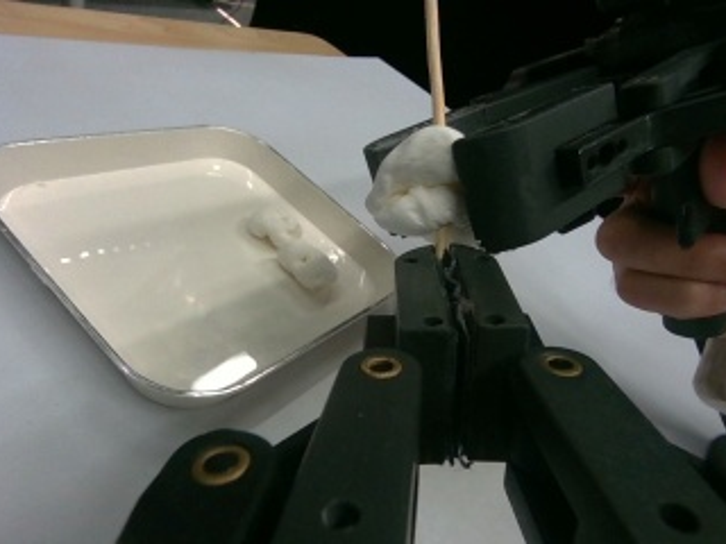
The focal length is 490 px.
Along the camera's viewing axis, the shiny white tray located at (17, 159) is 22 cm out.
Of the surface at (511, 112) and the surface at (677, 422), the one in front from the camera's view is the surface at (511, 112).
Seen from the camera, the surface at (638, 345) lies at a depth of 34 cm.
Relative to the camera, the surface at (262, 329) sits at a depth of 22 cm.
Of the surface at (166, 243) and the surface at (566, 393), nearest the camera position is the surface at (566, 393).
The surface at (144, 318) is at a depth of 20 cm.
